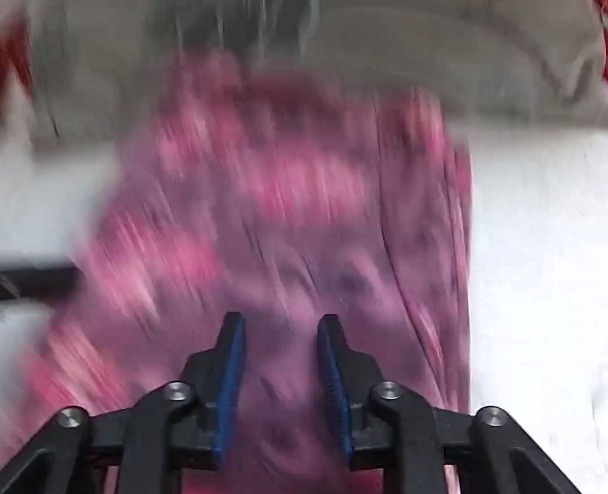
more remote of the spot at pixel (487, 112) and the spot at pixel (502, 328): The spot at pixel (487, 112)
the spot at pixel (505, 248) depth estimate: 16.0 cm
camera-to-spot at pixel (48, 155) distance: 34.6 cm
